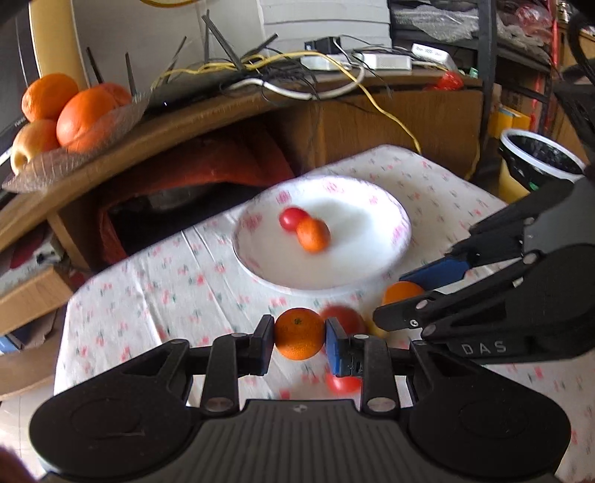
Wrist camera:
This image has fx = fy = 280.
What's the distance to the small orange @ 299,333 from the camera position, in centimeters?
Approximately 14.1 cm
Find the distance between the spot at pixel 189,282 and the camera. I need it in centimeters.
Approximately 28.1 cm
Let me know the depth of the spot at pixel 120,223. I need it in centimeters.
Approximately 36.2 cm
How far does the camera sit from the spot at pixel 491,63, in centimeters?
Approximately 41.2 cm
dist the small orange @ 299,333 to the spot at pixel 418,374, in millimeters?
Approximately 73 mm
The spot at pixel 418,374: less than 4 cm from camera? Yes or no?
No
